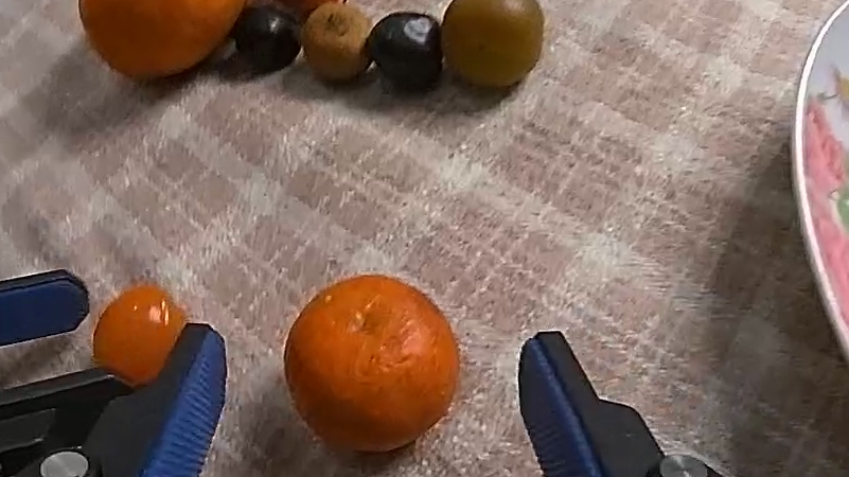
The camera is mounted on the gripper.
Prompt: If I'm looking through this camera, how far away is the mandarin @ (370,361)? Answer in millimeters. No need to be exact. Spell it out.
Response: one hundred twenty-nine millimetres

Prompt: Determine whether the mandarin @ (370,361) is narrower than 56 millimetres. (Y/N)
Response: Y

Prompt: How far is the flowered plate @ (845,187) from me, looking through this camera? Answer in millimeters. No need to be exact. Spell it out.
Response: one hundred thirty-one millimetres

